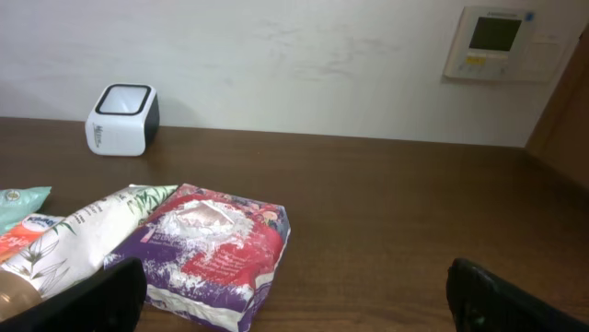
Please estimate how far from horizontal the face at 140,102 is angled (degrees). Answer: Approx. 20 degrees.
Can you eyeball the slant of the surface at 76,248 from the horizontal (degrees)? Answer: Approx. 58 degrees.
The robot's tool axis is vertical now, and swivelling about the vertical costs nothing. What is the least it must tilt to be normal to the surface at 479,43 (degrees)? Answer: Approx. 87 degrees.
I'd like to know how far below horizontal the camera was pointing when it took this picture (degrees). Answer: Approx. 29 degrees.
